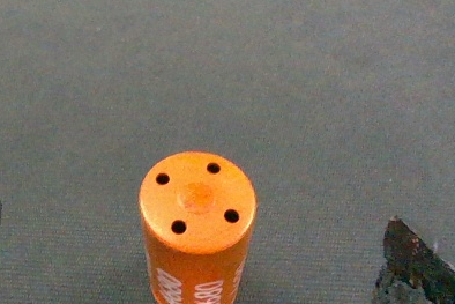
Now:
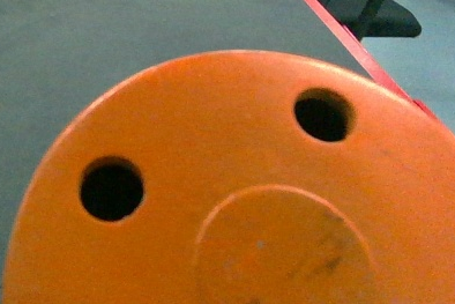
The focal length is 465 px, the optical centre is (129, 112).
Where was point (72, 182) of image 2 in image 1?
moved
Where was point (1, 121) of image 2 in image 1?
[65, 78]
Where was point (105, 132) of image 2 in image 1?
moved
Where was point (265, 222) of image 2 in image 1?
moved
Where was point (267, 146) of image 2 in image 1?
moved
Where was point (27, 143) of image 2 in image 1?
[110, 118]
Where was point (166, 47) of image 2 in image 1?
out of view
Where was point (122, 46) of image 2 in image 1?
out of view
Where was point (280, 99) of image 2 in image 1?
moved
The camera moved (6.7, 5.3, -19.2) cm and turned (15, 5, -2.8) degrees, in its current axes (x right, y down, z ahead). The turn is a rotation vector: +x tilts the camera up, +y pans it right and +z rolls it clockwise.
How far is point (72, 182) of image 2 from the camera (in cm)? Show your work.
Same point in image 1: it moved, so can't triangulate
Depth by eye ≈ 7.9 cm
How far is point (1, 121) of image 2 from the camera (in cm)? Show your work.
Same point in image 1: (65, 78)
Lens distortion: small
Without the rotation = (65, 78) rotated by (-15, -5, 2.8) degrees = (20, 197)
Disparity in y = 197 − 121 = 76 px
Pixels from centre = 197 − 112 = 85 px
Depth = (focal length × move down − pixels from centre × move ahead) / disparity = (465 × 5.3 − 85 × (-19.2)) / 76 = (2464.5 − (-1632)) / 76 = 4096.5 / 76 = 53.9 cm
